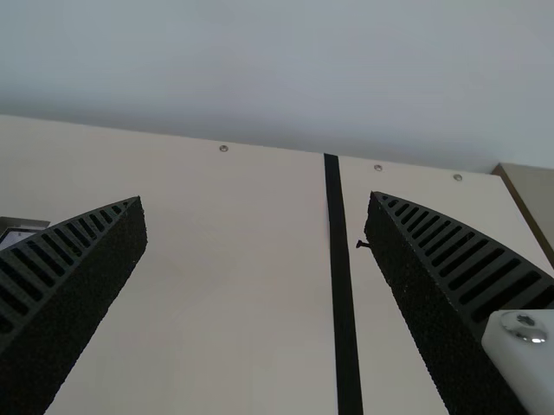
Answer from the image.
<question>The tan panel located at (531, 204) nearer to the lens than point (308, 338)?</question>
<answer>no</answer>
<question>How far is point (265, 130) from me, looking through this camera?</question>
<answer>about 59.6 cm</answer>
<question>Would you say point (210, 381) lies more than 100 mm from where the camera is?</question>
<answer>yes</answer>
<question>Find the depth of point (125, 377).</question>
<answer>about 31.7 cm</answer>
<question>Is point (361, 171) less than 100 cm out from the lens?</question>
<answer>yes</answer>
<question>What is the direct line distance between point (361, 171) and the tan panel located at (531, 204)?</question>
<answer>about 29.0 cm</answer>
